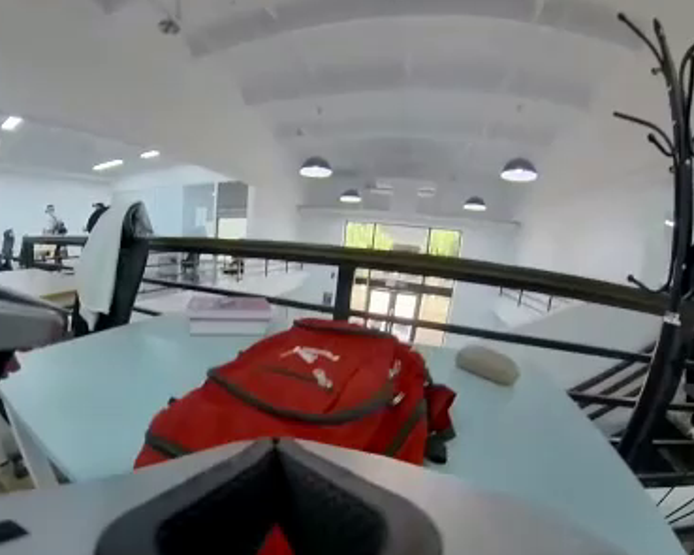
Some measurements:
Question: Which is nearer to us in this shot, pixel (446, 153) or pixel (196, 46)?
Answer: Pixel (196, 46)

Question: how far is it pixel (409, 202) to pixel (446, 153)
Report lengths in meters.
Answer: 1.5 metres

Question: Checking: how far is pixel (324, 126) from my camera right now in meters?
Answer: 5.5 metres

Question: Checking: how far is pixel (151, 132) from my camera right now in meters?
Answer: 3.3 metres

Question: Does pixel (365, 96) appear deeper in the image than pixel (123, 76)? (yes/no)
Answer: Yes

